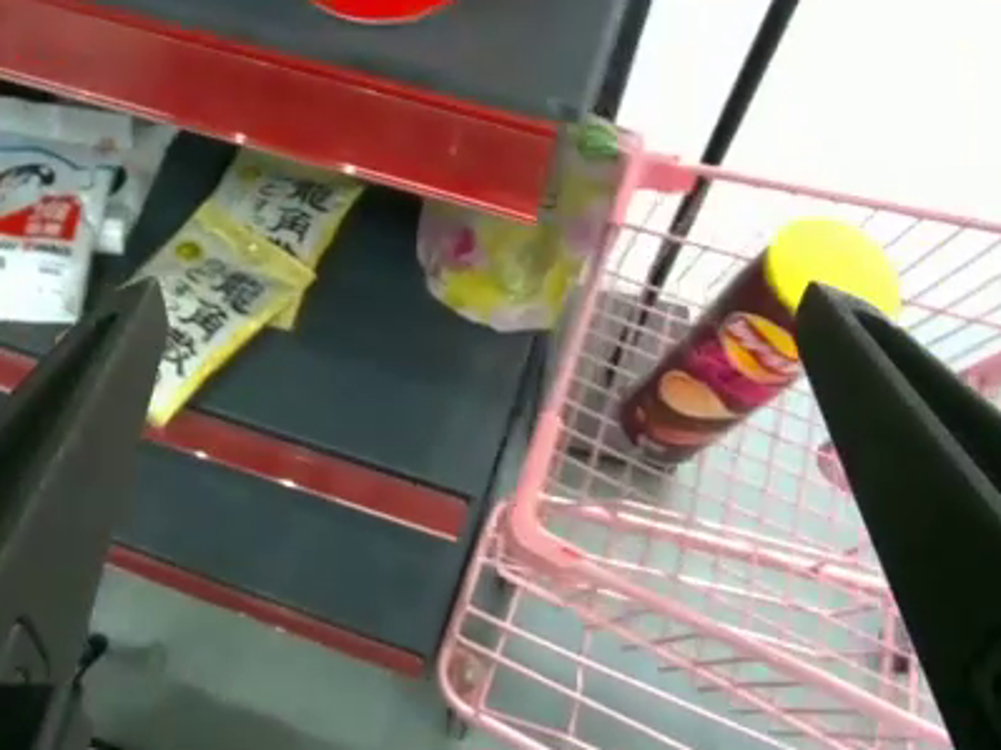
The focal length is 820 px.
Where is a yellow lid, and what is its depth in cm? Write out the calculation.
Location: (821, 252)
Edges: (765, 261), (893, 271)
Size in the image = √((893 − 765)² + (271 − 261)²) = 128 px
Actual size ≈ 6.4 cm
Distance from the camera = focal length × actual size / size in the image = 820 × 6.4 / 128 = 41.0 cm
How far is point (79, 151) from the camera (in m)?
0.752
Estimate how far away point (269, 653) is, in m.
1.068
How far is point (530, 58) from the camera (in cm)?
30.3
